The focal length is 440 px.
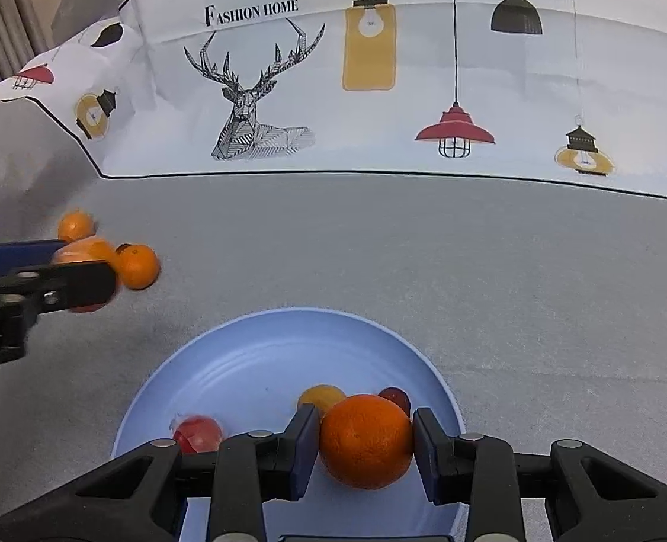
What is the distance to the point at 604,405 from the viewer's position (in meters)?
0.222

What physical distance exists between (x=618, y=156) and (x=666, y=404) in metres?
0.283

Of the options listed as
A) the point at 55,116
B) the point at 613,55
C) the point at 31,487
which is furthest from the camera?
the point at 55,116

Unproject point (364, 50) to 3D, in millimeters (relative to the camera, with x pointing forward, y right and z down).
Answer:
(472, 31, -257)

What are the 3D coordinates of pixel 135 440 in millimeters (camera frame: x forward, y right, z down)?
(238, -122, 100)

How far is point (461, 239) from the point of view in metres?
0.342

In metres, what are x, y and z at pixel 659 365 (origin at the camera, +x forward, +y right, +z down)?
(0.231, 0.214, 0.058)

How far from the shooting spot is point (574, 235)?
32.5 cm

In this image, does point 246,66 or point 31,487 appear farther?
point 246,66

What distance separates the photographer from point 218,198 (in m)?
0.436

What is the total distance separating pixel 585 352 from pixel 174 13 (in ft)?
2.016

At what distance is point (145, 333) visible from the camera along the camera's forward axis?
323mm

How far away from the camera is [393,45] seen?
460 millimetres

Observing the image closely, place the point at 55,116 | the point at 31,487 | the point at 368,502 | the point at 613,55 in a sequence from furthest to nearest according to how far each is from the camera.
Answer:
the point at 55,116 > the point at 613,55 > the point at 31,487 > the point at 368,502

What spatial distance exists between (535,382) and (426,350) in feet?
0.238

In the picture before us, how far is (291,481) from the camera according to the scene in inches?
3.61

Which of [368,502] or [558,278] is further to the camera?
[558,278]

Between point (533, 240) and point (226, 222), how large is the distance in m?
0.269

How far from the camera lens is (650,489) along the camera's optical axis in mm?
58

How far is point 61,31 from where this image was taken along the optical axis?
0.631 metres

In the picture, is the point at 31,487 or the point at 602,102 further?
the point at 602,102

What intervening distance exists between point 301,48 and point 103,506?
533mm

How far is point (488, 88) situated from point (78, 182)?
48.6 cm
